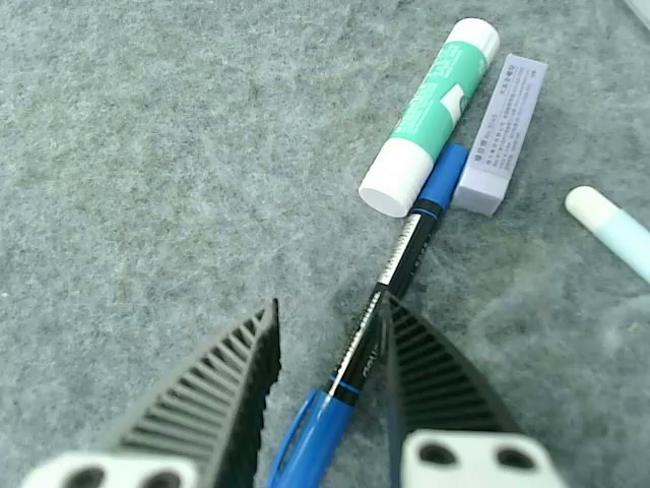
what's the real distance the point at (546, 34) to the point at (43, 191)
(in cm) Approximately 23 centimetres
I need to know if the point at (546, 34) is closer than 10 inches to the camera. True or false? True
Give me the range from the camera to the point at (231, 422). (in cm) Approximately 8 centimetres
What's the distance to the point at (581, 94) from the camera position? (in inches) Approximately 7 inches
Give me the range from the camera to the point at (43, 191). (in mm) Approximately 198 millimetres
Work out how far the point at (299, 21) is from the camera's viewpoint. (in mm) Approximately 207 millimetres
